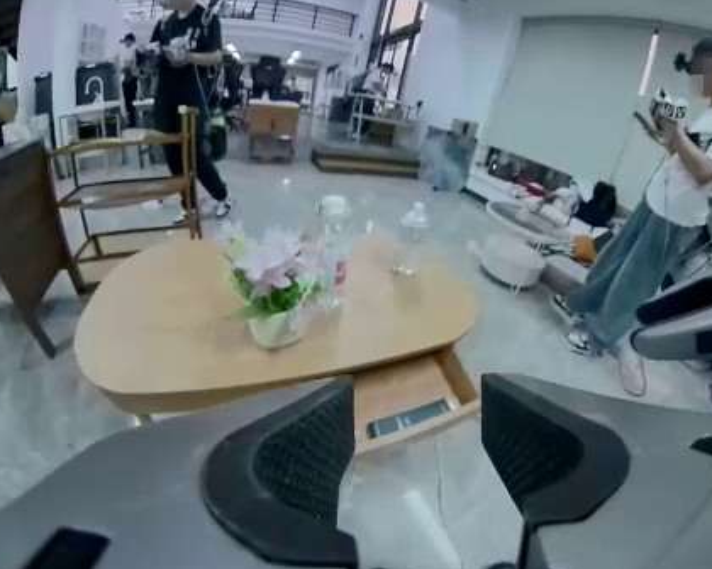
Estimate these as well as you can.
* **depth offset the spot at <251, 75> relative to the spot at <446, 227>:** 1.9 ft
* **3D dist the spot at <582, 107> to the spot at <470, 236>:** 5.8 ft
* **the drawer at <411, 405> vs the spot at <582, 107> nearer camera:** The drawer at <411, 405>
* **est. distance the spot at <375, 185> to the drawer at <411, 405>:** 8.2 ft
